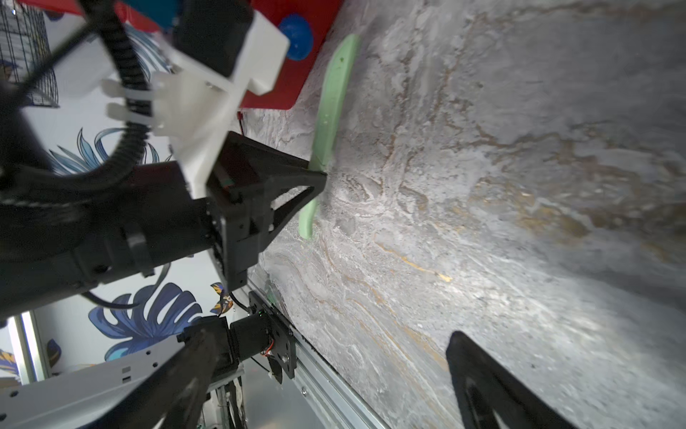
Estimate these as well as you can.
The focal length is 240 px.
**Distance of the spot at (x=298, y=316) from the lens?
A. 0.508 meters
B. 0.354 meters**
B

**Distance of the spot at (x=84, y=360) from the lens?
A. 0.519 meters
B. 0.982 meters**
A

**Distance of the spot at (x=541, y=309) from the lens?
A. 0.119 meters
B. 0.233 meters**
A

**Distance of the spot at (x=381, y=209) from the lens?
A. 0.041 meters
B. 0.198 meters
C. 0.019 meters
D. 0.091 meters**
B

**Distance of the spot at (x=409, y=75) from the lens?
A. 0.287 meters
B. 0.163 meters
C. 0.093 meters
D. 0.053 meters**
B

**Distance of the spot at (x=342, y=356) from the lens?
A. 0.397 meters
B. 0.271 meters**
B

